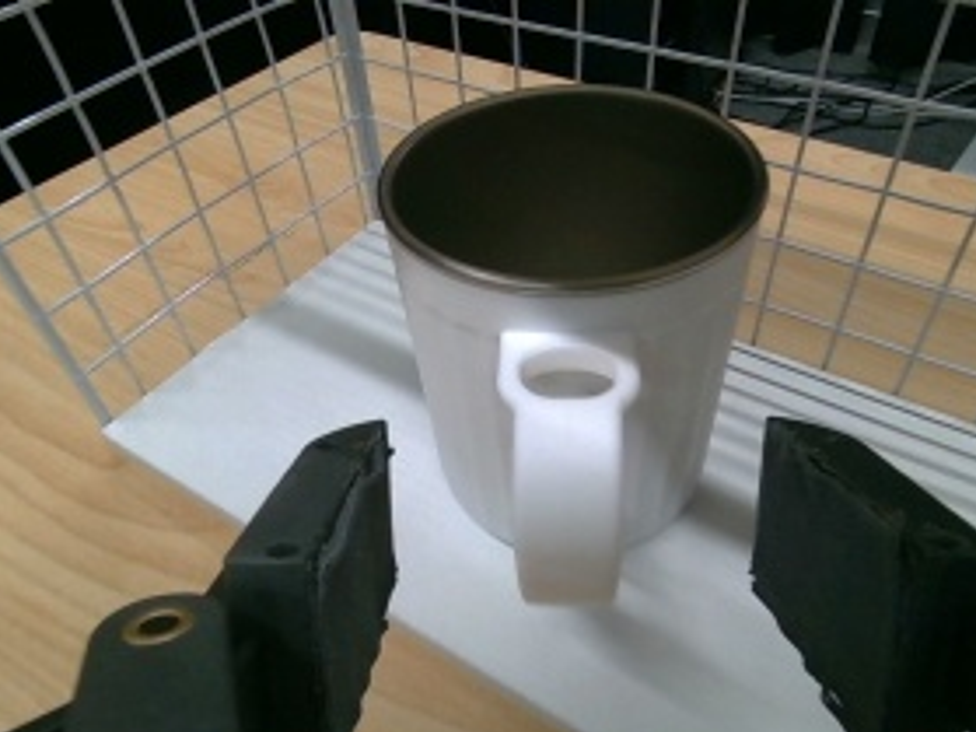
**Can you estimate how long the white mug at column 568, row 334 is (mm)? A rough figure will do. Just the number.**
127

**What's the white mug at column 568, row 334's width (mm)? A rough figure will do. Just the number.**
77

